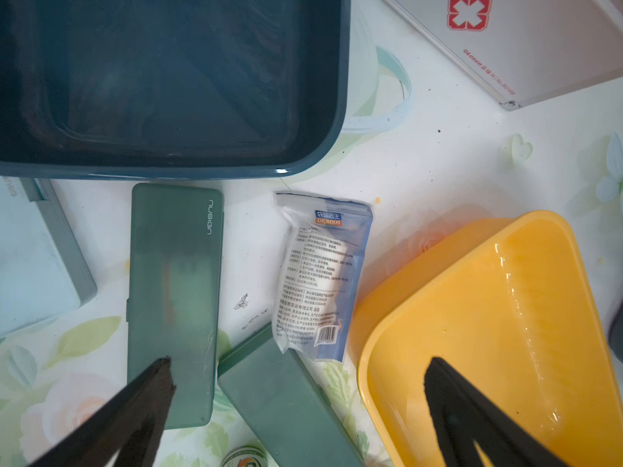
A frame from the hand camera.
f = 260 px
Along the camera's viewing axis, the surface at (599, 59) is 9 inches out.
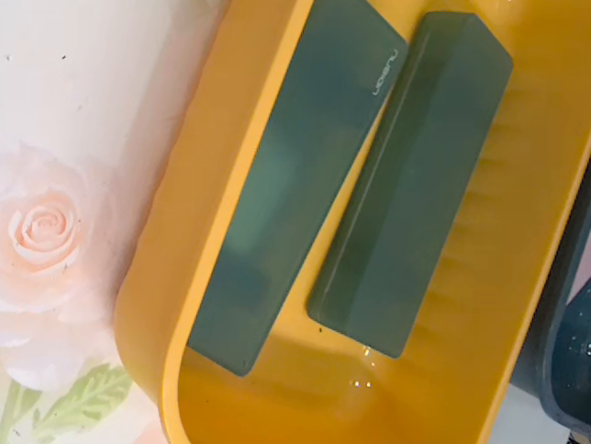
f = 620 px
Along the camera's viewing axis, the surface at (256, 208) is 13 inches out.
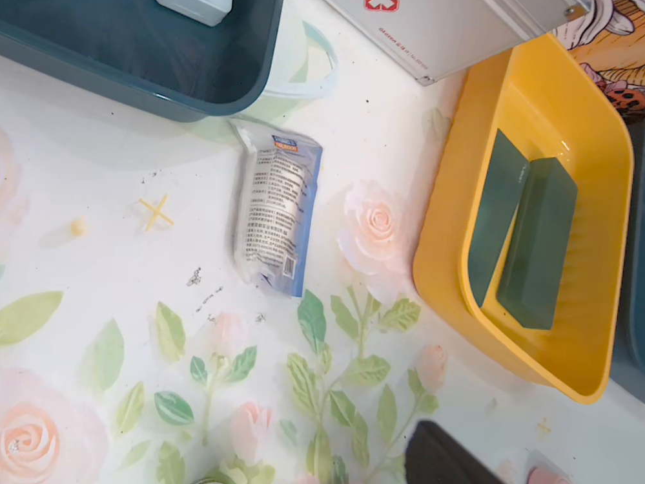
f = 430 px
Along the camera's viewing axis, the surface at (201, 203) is 14 inches out.
